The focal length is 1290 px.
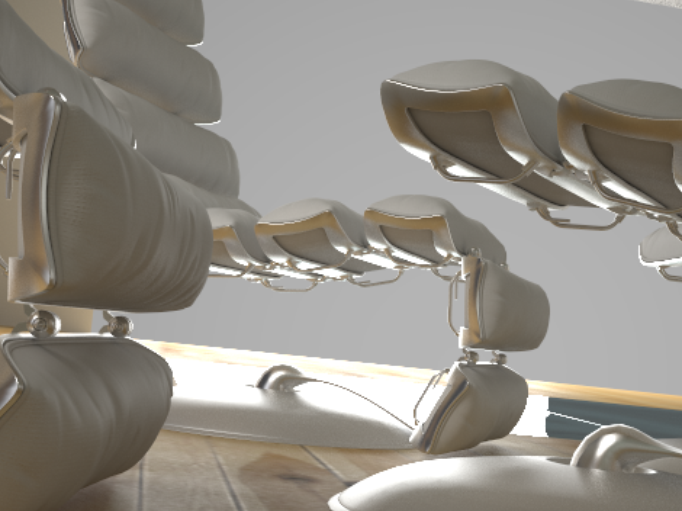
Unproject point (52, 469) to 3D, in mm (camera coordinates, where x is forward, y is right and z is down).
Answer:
(861, -188, 141)

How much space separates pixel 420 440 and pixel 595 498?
28.1 inches

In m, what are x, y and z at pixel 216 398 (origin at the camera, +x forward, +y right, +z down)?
(2.02, -0.19, 0.22)

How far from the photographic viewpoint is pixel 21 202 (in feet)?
2.76

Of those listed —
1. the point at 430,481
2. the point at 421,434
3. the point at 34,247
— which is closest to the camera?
the point at 34,247

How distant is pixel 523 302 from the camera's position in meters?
1.92

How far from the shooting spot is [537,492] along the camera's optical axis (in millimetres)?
1142

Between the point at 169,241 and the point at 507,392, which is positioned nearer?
the point at 169,241

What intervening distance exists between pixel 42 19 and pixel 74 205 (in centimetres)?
698

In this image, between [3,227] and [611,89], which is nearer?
[611,89]

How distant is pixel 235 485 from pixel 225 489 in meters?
0.04

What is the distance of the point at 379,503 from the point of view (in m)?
1.19

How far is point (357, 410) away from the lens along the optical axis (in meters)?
2.08

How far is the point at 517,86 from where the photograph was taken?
110cm

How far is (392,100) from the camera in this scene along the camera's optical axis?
1139 millimetres

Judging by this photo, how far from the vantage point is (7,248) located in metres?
7.43

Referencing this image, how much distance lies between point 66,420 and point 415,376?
5.19 m

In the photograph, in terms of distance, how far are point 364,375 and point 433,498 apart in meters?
4.28

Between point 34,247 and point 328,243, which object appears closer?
point 34,247

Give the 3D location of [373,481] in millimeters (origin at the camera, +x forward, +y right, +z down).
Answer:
(1278, 33, 225)

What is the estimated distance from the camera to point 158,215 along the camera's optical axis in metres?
0.94

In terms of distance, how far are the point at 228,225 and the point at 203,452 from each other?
39 centimetres

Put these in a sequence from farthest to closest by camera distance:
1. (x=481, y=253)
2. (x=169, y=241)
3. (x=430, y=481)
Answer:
(x=481, y=253), (x=430, y=481), (x=169, y=241)
